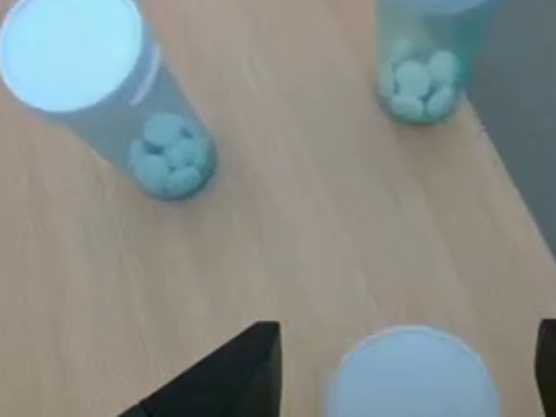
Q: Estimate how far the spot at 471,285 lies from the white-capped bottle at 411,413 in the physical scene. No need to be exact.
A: 3 in
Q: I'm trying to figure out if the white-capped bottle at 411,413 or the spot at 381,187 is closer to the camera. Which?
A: The white-capped bottle at 411,413
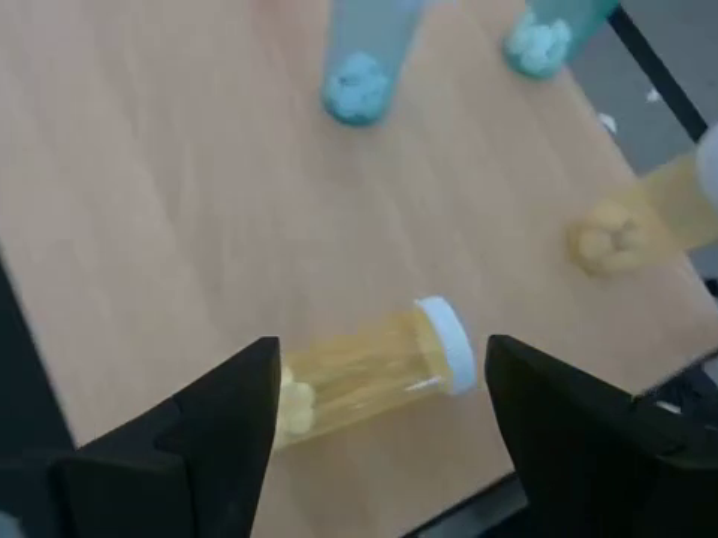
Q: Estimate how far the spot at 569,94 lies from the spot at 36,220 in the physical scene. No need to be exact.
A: 7 in
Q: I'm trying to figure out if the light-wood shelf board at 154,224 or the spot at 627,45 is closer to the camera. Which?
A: The light-wood shelf board at 154,224
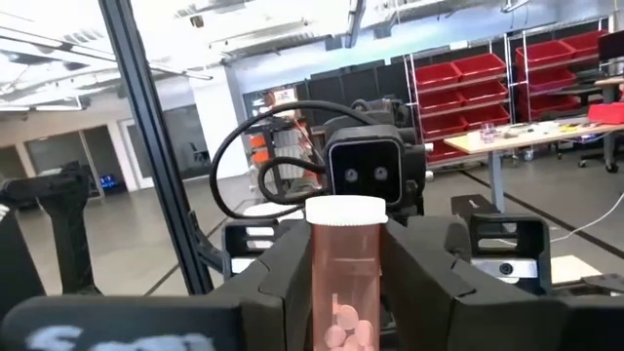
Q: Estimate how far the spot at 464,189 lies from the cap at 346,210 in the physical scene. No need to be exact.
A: 158 in
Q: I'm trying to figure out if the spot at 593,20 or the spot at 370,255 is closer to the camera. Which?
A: The spot at 370,255
